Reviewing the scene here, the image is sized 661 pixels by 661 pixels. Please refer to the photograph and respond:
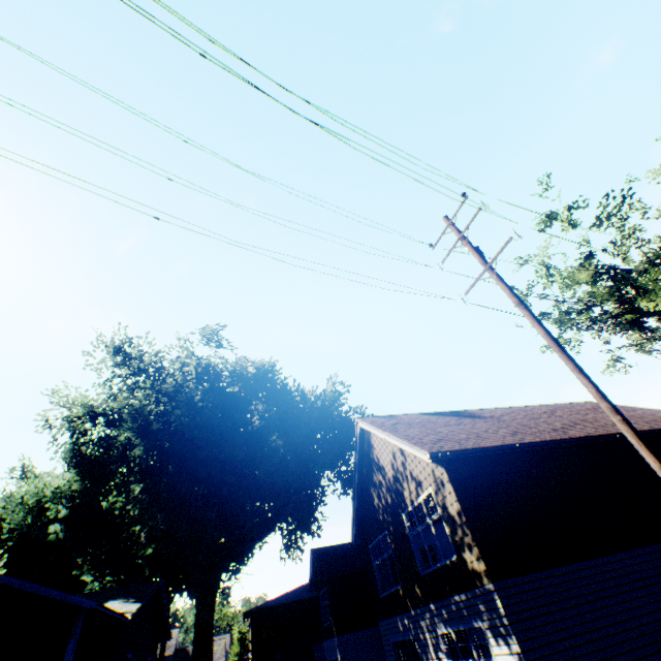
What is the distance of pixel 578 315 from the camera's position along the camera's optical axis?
27922 millimetres

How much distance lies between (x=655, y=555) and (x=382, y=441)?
30.2 feet

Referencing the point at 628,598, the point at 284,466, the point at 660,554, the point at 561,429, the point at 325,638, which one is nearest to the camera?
the point at 628,598

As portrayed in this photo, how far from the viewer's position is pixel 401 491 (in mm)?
13406

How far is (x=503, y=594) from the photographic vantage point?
333 inches

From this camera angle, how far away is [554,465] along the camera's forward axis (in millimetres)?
11484

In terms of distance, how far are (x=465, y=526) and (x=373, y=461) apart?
6.92 m

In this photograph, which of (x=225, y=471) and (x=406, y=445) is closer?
(x=406, y=445)

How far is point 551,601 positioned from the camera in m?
8.54

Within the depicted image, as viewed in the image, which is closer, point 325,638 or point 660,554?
point 660,554

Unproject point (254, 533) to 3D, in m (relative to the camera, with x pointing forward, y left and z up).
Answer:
(29.17, 6.70, -17.91)

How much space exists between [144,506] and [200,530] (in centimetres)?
451

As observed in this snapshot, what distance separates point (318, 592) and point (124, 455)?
1943 centimetres

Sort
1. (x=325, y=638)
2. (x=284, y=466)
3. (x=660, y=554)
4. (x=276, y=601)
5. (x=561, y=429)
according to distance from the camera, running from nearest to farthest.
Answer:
(x=660, y=554) → (x=561, y=429) → (x=325, y=638) → (x=284, y=466) → (x=276, y=601)

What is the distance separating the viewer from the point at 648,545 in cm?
1008

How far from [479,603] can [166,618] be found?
21613mm

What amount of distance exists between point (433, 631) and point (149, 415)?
79.5ft

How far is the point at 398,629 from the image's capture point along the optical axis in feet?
44.7

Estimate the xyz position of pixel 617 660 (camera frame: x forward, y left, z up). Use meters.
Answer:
(7.93, -6.88, -7.92)

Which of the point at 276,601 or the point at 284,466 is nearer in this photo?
the point at 284,466

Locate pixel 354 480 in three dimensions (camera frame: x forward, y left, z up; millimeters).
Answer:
(17500, -1285, -7957)

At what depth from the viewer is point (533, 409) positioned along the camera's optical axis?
1873 cm

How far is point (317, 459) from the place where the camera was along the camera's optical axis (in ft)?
107
